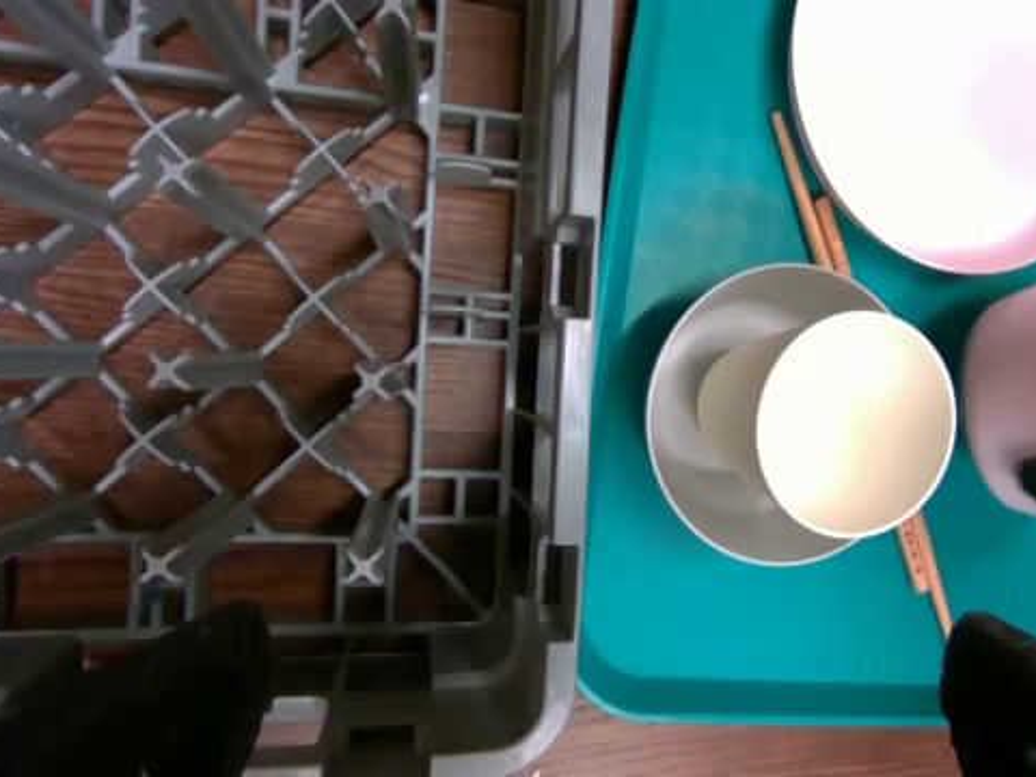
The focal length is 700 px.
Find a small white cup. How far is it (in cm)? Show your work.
Pixel: (827, 411)
Endpoints: (801, 328), (867, 536)
Apparent size = sqrt((867 - 801)**2 + (536 - 328)**2) = 218 px
Physical size ~ 7.5 cm
Depth = focal length * physical size / apparent size = 700 * 7.5 / 218 = 24.1 cm
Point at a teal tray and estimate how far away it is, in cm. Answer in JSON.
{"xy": [726, 639], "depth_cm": 32.6}
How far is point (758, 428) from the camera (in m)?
0.228
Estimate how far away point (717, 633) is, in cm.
32.5
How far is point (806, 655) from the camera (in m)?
0.336
